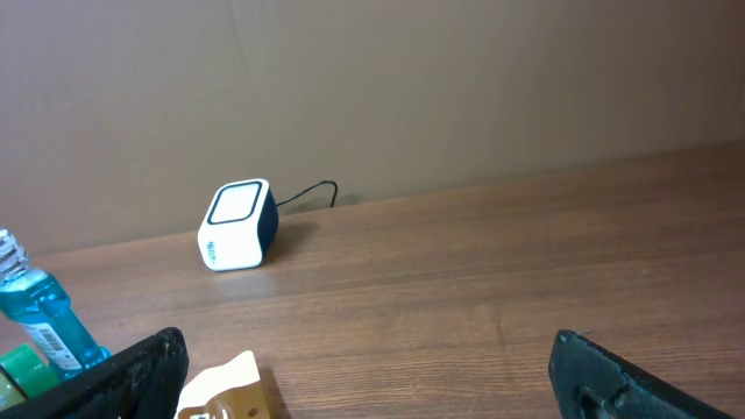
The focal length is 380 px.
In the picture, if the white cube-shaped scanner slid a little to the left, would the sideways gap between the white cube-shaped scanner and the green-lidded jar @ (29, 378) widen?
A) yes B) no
B
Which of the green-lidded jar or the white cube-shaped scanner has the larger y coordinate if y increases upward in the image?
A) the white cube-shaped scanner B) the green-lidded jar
A
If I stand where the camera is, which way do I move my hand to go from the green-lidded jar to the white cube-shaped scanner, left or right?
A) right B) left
A
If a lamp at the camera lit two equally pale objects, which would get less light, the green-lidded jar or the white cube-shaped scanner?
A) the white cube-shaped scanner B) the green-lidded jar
A
